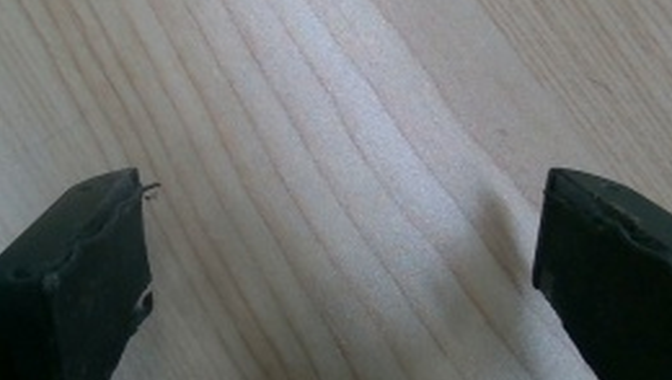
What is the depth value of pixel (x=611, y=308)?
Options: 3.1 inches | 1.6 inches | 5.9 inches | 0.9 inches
3.1 inches
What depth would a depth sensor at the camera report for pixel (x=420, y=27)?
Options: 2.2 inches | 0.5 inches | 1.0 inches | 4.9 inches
4.9 inches
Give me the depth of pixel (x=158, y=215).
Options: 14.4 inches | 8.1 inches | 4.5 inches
4.5 inches
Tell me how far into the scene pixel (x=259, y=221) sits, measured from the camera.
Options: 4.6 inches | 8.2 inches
4.6 inches
